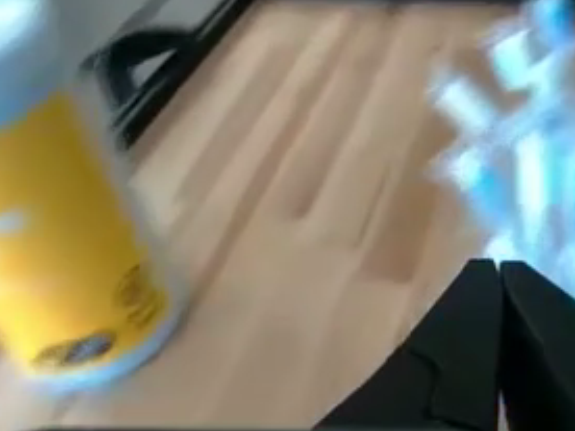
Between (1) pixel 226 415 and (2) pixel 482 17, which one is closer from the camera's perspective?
(1) pixel 226 415

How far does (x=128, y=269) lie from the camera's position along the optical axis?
1.346 ft

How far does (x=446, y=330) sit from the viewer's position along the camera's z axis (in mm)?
78

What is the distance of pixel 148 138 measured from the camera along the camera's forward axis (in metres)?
0.638

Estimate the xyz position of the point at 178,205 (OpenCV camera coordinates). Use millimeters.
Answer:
(-82, -9, 561)

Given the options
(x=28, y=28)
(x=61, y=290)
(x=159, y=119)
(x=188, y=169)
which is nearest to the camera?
(x=28, y=28)

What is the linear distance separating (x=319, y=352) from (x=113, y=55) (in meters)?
0.391

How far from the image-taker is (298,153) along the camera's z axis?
57.6 centimetres

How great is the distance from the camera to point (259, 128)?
61.3 centimetres

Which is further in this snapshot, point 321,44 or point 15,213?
point 321,44

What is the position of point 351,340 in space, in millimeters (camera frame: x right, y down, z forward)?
(41, 78, 428)

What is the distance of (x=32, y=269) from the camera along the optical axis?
0.370 metres

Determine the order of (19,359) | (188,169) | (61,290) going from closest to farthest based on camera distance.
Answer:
(61,290)
(19,359)
(188,169)

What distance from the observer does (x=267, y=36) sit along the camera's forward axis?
2.397 feet

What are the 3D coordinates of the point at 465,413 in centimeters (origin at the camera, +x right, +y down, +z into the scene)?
(1.6, 1.8, 6.0)

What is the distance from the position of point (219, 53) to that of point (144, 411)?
41.1cm

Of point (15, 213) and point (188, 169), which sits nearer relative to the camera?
point (15, 213)

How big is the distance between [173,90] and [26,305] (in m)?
0.337

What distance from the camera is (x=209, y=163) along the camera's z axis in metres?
0.590

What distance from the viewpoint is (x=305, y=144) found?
0.581 meters

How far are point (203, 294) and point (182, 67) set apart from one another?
0.282 meters

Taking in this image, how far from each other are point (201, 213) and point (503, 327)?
47.5cm
